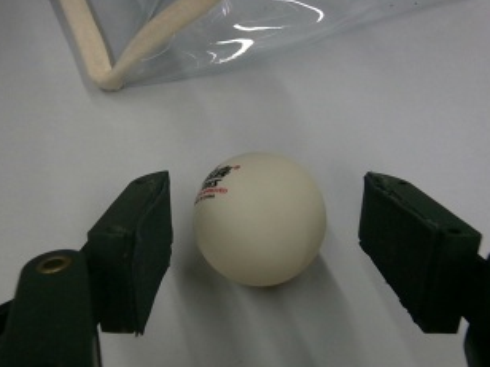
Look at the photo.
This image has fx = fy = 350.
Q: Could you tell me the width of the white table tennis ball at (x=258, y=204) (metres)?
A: 0.036 m
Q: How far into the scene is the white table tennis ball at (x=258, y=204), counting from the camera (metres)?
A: 0.088 m
